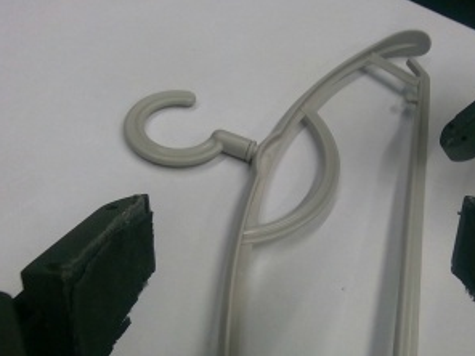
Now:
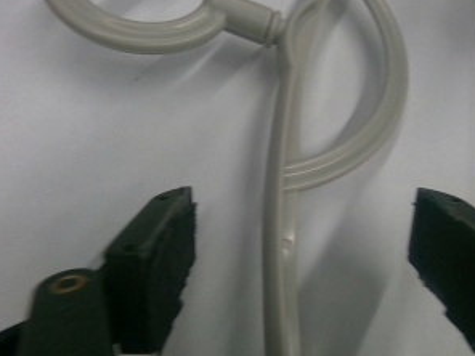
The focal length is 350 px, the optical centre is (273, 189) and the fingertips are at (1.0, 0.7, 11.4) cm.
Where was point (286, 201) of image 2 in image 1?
[241, 249]
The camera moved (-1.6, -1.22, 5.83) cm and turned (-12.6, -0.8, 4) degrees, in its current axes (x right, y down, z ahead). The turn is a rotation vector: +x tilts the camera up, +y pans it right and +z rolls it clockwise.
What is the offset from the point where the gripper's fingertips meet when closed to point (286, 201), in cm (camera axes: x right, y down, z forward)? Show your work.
Same point in image 1: (241, 249)
Lens distortion: small
Without the rotation = (241, 249) rotated by (12.6, 0.8, -4) degrees = (248, 173)
Parallax in x = 248 − 286 = -38 px
Pixels from centre = 248 − 273 = -25 px
Depth = (focal length × move right − pixels from centre × move ahead) ÷ parallax = (350 × (-1.6) − (-25) × 5.83) ÷ (-38) = (-560 − (-145.75)) ÷ (-38) = -414.25 ÷ (-38) = 10.9 cm
Right of the camera = (x − centre x) × depth ÷ focal length = (286 − 273) × 10.9 ÷ 350 = 0.4 cm
Down from the camera = (y − centre y) × depth ÷ focal length = (201 − 189) × 10.9 ÷ 350 = 0.4 cm
Offset = (right, down, depth) − fingertips = (0.4, 0.4, 10.9) − (1.0, 0.7, 11.4) = (-0.6, -0.3, -0.5) cm
Between the fingers? yes
